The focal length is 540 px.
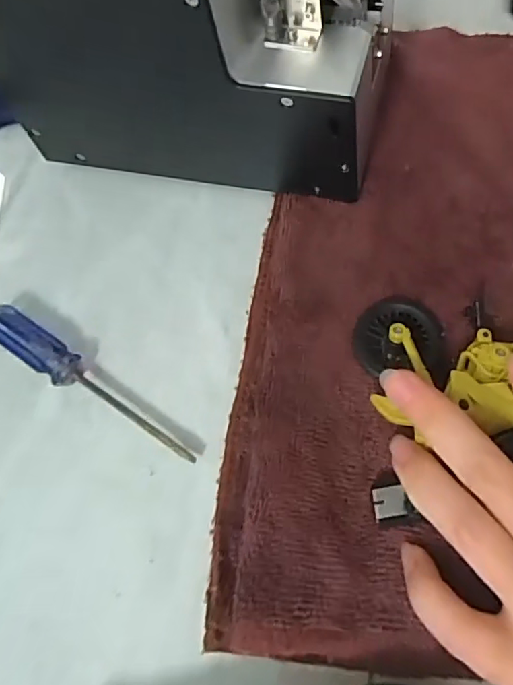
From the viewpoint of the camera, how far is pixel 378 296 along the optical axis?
25.2cm

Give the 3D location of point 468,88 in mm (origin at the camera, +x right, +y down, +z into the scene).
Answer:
(126, -151, 281)

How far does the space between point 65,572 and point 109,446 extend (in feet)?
0.14

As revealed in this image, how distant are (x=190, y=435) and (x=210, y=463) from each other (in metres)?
0.02

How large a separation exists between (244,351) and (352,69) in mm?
137

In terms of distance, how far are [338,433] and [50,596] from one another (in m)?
0.12

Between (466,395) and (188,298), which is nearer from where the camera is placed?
(466,395)

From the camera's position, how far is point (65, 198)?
317 mm

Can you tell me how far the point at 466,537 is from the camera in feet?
0.62

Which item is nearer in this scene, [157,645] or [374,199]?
[157,645]

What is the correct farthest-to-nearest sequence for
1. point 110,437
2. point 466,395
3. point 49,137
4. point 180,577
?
point 49,137
point 110,437
point 180,577
point 466,395

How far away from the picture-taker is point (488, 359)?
22.3cm

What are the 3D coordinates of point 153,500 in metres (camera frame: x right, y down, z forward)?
(-0.036, 0.057, 0.250)

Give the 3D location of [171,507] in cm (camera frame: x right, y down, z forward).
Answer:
(-2.9, 6.0, 24.7)

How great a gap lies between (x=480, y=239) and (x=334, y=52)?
11.8 cm

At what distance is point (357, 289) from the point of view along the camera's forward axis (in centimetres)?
25.4

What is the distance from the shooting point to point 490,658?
0.19m

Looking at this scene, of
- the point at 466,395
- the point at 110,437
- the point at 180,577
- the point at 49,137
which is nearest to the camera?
the point at 466,395

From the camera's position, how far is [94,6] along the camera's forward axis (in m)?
0.21

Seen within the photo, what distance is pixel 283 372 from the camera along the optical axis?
0.24 metres

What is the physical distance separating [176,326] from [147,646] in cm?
12.0

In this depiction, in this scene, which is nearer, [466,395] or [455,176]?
[466,395]

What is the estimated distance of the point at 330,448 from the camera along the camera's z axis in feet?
0.76
